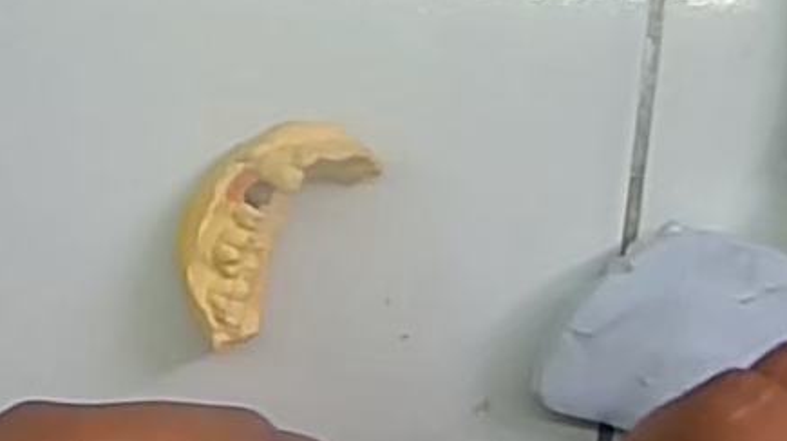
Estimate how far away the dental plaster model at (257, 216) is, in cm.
26.1
